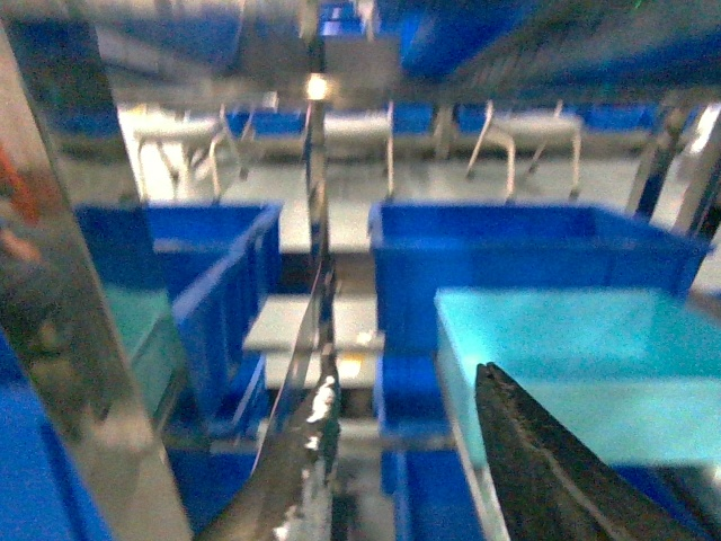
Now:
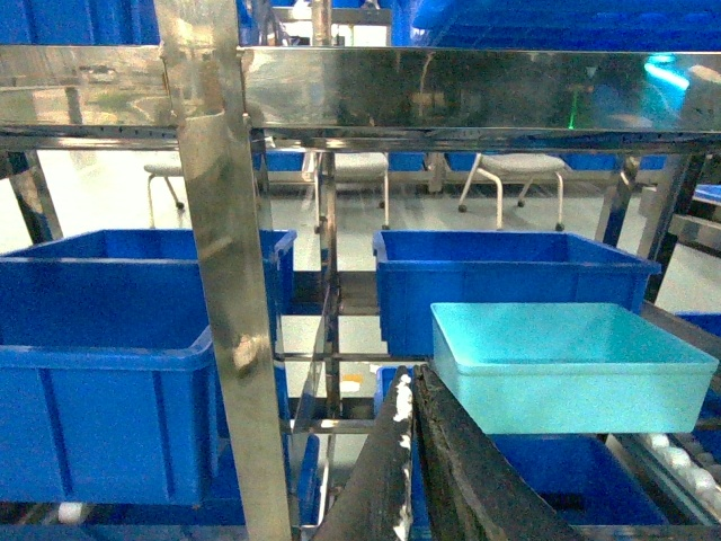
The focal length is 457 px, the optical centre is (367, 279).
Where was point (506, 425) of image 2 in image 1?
hidden
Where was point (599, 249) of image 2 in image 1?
[635, 225]
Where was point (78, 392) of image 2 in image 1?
out of view
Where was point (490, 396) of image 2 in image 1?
hidden
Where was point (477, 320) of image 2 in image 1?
[489, 314]
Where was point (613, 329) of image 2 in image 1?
[654, 321]
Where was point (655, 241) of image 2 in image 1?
[699, 212]
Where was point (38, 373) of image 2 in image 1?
out of view
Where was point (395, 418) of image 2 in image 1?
on the gripper
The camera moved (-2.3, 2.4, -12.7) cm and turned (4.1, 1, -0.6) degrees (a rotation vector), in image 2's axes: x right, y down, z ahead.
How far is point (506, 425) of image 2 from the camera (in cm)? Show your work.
In image 1: hidden, so can't triangulate
Depth by eye ~ 56.4 cm
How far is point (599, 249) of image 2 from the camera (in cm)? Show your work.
In image 1: (635, 225)
Lens distortion: small
Without the rotation = (635, 225) rotated by (-4.1, -1, 0.6) degrees = (623, 261)
Parallax in x = 623 - 599 = 24 px
Pixels from centre = 623 - 367 = 256 px
Depth = (focal length * move right - pixels from centre * move ahead) / parallax = (457 * (-2.3) - 256 * (-12.7)) / 24 = (-1051.1 - (-3251.2)) / 24 = 2200.1 / 24 = 91.7 cm
